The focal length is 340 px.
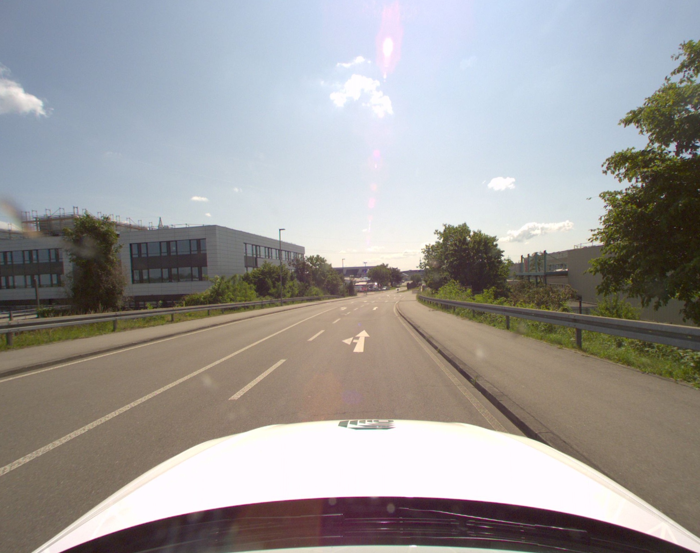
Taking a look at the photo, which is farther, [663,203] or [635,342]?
[663,203]

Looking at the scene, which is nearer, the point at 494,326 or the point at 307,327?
the point at 494,326

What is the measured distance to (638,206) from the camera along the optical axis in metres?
8.10

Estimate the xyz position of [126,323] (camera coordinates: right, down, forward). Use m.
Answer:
(-9.56, 2.01, 14.78)

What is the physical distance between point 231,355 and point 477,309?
1180 cm

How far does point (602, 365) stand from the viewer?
5.41 meters

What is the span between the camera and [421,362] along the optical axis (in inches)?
276

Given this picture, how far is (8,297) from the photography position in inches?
2459

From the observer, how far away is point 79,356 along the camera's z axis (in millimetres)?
8431

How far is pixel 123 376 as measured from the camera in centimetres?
626

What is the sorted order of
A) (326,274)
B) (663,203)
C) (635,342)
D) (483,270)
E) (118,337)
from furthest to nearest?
1. (326,274)
2. (483,270)
3. (118,337)
4. (663,203)
5. (635,342)

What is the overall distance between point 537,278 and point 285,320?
55.2 meters

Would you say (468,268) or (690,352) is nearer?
(690,352)

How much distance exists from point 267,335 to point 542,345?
8.41 metres

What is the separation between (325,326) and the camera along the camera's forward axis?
48.6 ft

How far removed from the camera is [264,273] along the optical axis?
42.1m

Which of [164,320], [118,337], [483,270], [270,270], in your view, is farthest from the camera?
[270,270]

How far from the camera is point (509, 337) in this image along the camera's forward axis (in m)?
8.91

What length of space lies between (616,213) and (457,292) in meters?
16.9

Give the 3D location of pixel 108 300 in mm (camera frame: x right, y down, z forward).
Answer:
(-11846, 1217, 16997)

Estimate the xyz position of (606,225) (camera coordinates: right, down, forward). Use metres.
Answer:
(7.42, -1.46, 9.63)

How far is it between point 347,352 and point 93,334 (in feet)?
32.8

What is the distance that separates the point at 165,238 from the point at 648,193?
60797mm
